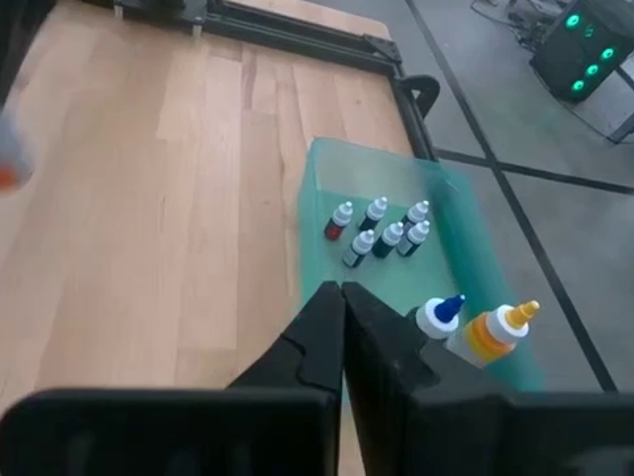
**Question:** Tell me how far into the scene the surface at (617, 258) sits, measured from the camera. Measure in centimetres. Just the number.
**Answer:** 224.5

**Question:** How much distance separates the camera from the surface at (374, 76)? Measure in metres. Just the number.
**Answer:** 0.709

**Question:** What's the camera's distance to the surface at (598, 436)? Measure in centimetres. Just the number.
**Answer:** 3.6

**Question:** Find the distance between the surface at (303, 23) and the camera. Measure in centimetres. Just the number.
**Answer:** 69.8

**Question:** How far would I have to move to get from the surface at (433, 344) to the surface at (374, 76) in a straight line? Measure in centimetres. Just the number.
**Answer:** 70.0

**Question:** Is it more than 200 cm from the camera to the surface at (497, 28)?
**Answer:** Yep

